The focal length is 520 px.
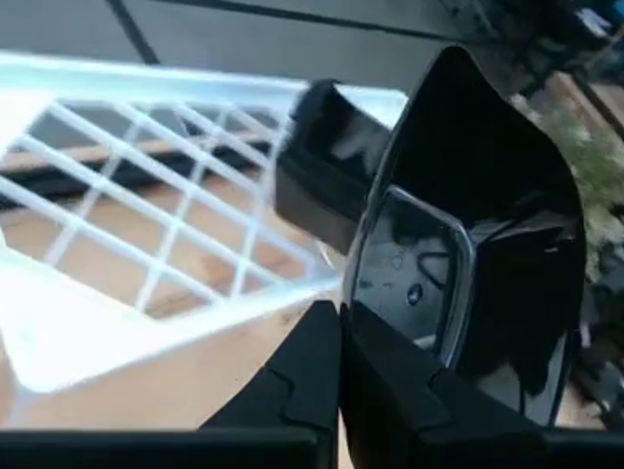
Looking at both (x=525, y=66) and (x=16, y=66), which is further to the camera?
(x=525, y=66)

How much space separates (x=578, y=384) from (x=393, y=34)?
331.7 cm

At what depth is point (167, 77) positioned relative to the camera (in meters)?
0.265

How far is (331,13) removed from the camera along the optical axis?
312.2cm

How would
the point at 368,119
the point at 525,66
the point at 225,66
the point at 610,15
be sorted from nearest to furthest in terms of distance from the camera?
the point at 368,119 < the point at 225,66 < the point at 610,15 < the point at 525,66

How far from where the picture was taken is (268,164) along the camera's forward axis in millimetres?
280

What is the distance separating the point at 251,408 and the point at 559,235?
118 millimetres

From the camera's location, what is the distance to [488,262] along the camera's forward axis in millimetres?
144

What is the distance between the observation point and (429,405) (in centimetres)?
6.4

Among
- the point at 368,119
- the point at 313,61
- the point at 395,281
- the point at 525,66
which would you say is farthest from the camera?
the point at 525,66

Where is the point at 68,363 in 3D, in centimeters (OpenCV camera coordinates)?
(-7.9, 4.2, 16.5)

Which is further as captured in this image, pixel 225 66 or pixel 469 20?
pixel 469 20

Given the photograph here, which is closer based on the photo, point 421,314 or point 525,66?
point 421,314

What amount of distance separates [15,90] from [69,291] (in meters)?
0.096

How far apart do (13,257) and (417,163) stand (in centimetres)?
13.7

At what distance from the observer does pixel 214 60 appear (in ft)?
7.000

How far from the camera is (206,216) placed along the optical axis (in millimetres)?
443

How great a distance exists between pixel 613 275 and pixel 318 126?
516 millimetres

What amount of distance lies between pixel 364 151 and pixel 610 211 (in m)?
0.328

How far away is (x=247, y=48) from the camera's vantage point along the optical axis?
2340mm

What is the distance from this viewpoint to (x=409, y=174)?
5.28 inches

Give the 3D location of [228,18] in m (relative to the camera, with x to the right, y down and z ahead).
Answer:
(-0.388, -0.998, 2.391)

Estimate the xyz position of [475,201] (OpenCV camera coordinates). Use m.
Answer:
(0.044, -0.009, 0.144)
